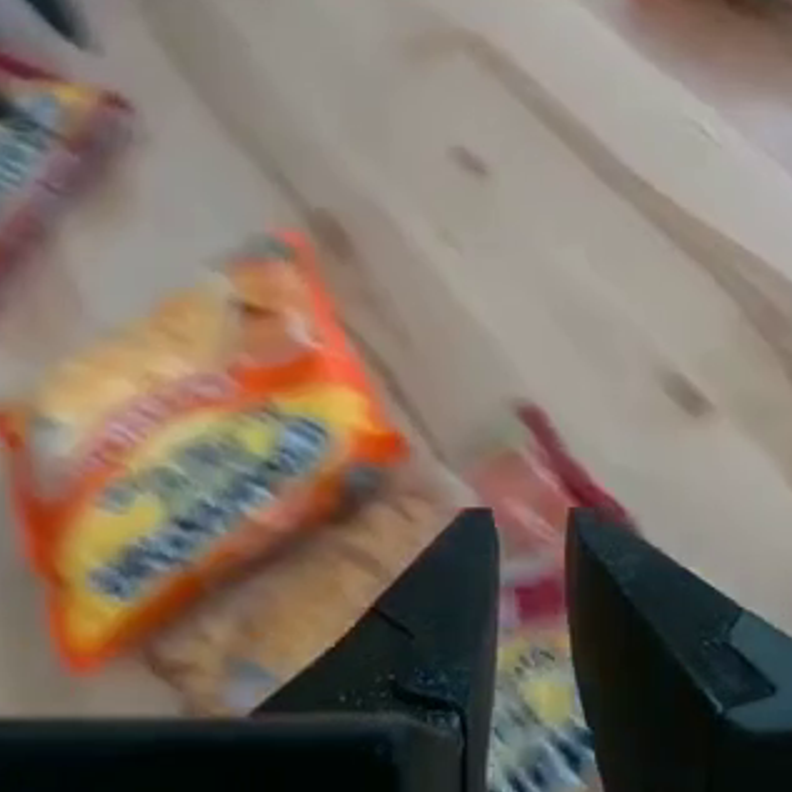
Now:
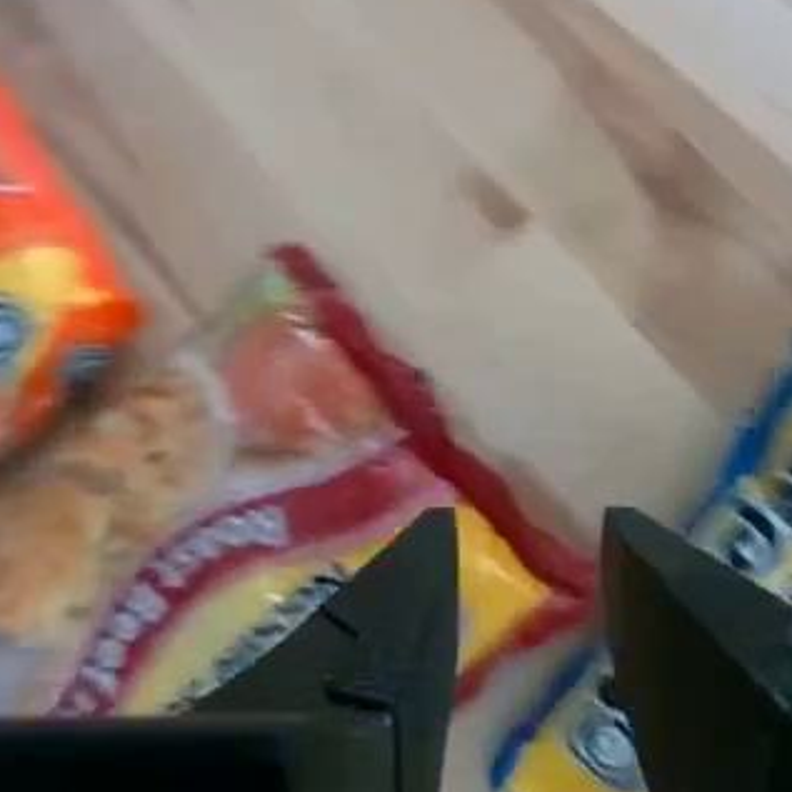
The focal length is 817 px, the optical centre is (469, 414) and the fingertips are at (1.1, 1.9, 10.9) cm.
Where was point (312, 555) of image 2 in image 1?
[530, 632]
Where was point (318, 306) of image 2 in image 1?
[546, 449]
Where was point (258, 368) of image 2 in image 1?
[500, 486]
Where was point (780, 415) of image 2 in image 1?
out of view
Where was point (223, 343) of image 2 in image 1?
[474, 466]
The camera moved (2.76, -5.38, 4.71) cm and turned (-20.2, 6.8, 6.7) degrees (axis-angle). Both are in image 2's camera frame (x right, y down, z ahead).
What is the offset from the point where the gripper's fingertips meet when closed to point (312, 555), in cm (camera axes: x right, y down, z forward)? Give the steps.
In image 1: (530, 632)
Lens distortion: small
Without the rotation = (530, 632) rotated by (20.2, -6.8, -6.7) degrees = (439, 336)
Shift in y = 336 - 555 = -219 px
Pixels from centre = 336 - 414 = -78 px
Depth = (focal length × move down - pixels from centre × move ahead) / shift = (817 × (-5.38) - (-78) × 4.71) / (-219) = (-4395.46 - (-367.38)) / (-219) = -4028.08 / (-219) = 18.4 cm
Right of the camera = (x - centre x) × depth / focal length = (312 - 469) × 18.4 / 817 = -3.5 cm
Down from the camera = (y - centre y) × depth / focal length = (555 - 414) × 18.4 / 817 = 3.2 cm
Offset = (right, down, depth) - fingertips = (-3.5, 3.2, 18.4) - (1.1, 1.9, 10.9) = (-4.6, 1.3, 7.5) cm
Between the fingers? no
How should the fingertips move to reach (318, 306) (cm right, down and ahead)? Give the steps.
In image 1: (546, 449)
Lens distortion: small
Without the rotation = (546, 449) rotated by (20.2, -6.8, -6.7) degrees = (436, 149)
Shift in y = 149 - 306 = -157 px
Pixels from centre = 149 - 414 = -265 px
Depth = (focal length × move down - pixels from centre × move ahead) / shift = (817 × (-5.38) - (-265) × 4.71) / (-157) = (-4395.46 - (-1248.15)) / (-157) = -3147.31 / (-157) = 20.0 cm
Right of the camera = (x - centre x) × depth / focal length = (318 - 469) × 20.0 / 817 = -3.7 cm
Down from the camera = (y - centre y) × depth / focal length = (306 - 414) × 20.0 / 817 = -2.6 cm
Offset = (right, down, depth) - fingertips = (-3.7, -2.6, 20.0) - (1.1, 1.9, 10.9) = (-4.8, -4.5, 9.1) cm
Between the fingers? no
